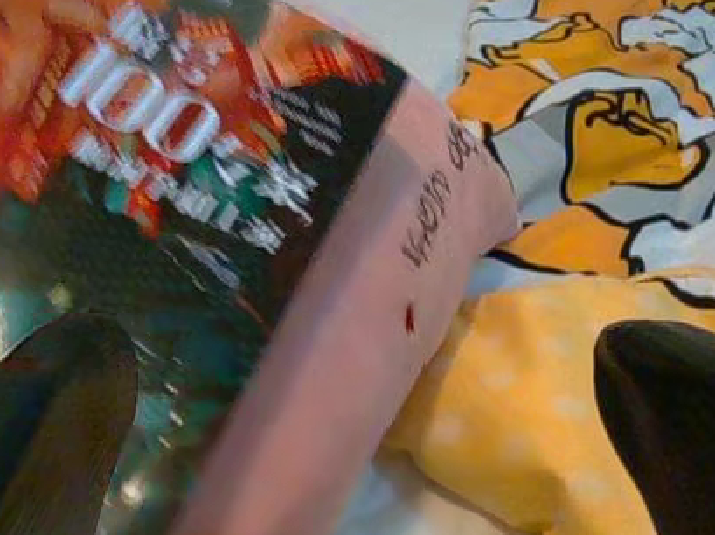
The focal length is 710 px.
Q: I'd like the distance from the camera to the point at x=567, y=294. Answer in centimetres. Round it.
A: 29
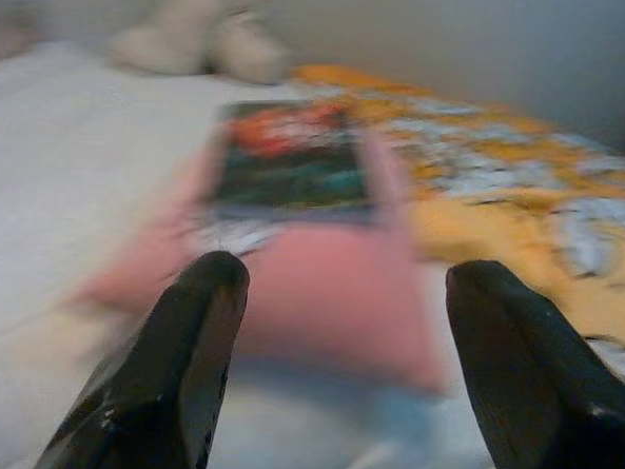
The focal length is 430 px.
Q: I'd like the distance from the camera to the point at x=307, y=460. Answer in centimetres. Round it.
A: 33
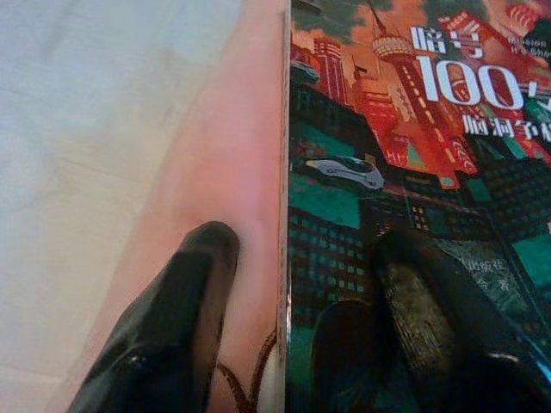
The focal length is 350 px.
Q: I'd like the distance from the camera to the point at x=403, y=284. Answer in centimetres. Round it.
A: 8
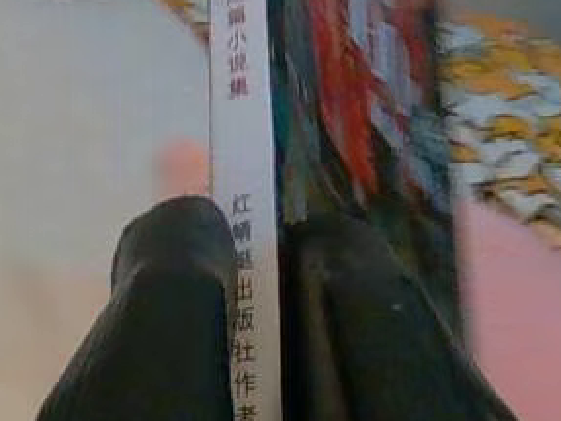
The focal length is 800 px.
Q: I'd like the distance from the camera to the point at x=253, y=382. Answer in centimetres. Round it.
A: 9
